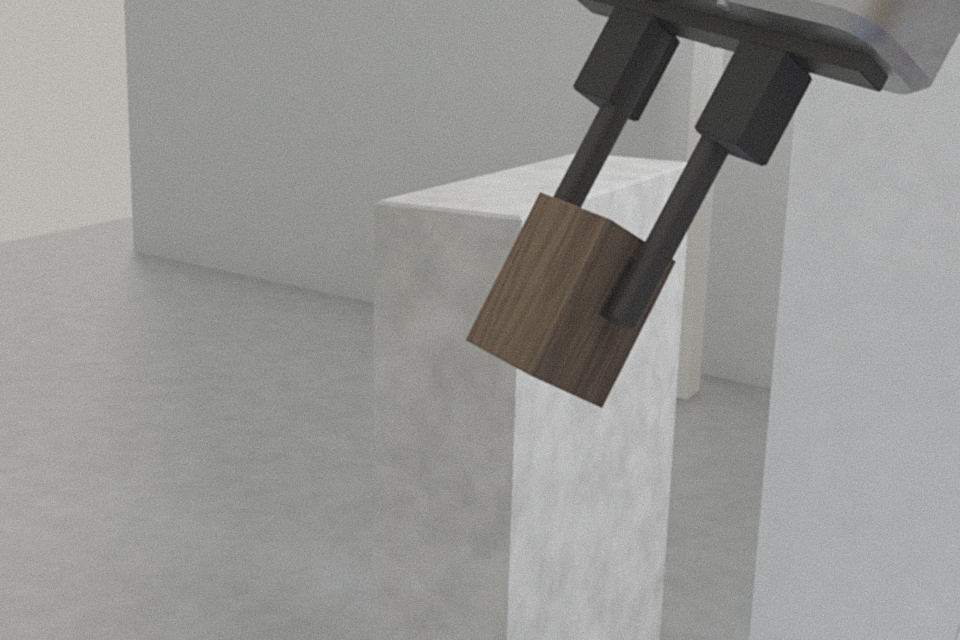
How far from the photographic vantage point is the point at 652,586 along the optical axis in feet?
6.641

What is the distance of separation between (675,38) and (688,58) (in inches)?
135.02

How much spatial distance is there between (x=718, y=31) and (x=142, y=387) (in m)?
3.394

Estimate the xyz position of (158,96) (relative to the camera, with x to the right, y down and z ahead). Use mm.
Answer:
(-1308, -909, 5243)

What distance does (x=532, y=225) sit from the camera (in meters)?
0.440

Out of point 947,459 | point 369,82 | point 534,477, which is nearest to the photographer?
point 534,477

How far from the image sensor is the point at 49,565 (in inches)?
99.18

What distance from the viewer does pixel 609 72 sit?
0.455 meters

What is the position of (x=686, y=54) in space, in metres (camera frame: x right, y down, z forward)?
(0.606, -0.779, 3.784)

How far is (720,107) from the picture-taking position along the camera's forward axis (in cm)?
41.9

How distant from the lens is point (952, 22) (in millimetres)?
396

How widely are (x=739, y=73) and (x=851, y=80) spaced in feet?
0.116

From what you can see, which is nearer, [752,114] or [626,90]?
[752,114]

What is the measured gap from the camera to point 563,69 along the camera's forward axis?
13.286 ft

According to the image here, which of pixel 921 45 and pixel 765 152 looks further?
pixel 765 152

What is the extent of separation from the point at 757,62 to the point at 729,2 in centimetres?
2.1

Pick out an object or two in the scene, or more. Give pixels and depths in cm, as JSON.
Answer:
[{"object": "block", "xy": [562, 300], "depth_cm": 42.1}]

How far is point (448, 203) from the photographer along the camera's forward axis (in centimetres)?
147.3
